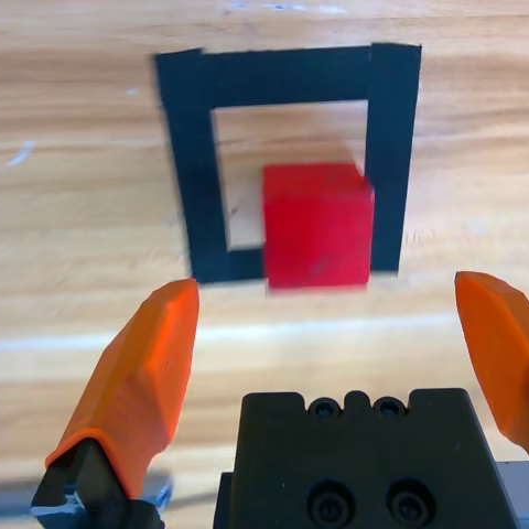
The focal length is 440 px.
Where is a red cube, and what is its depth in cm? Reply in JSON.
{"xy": [317, 204], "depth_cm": 15.4}
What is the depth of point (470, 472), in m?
0.064
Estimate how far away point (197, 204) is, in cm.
19.2
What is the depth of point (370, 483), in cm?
6.3
